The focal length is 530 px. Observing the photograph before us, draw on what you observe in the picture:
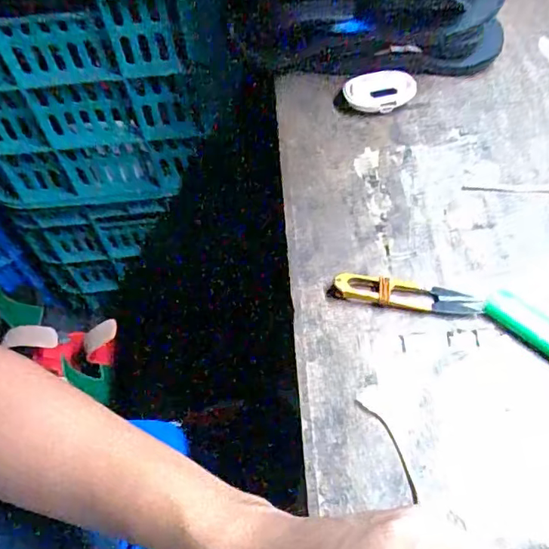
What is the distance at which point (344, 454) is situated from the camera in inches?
12.22

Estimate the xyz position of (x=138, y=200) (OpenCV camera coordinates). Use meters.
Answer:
(-0.180, -0.096, 0.719)

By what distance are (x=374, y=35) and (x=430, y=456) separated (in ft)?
1.15

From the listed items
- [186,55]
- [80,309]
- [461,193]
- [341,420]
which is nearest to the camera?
[341,420]

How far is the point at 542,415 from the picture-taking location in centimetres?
32.1

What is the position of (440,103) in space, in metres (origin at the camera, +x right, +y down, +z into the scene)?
(0.146, -0.149, 0.476)

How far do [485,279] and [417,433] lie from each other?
12.9 centimetres

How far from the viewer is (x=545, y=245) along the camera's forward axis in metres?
0.39

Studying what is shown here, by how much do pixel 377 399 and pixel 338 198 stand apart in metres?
0.17

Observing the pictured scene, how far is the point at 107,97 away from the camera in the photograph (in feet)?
2.02

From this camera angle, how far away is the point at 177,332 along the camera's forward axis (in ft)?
3.17

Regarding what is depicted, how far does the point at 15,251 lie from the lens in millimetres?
786

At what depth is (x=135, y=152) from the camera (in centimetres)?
68.3

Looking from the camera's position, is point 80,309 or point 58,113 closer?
point 58,113

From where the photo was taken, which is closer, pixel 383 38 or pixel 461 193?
pixel 461 193

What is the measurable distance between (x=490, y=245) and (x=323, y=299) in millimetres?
135

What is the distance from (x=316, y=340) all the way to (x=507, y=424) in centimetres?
13.2

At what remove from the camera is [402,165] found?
443 mm

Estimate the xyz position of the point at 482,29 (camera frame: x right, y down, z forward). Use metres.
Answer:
(0.175, -0.204, 0.459)

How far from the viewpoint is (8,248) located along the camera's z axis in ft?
2.55

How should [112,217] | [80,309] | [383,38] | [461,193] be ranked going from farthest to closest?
[80,309], [112,217], [383,38], [461,193]

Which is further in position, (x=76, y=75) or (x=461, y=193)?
(x=76, y=75)

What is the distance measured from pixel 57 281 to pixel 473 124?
0.66 metres
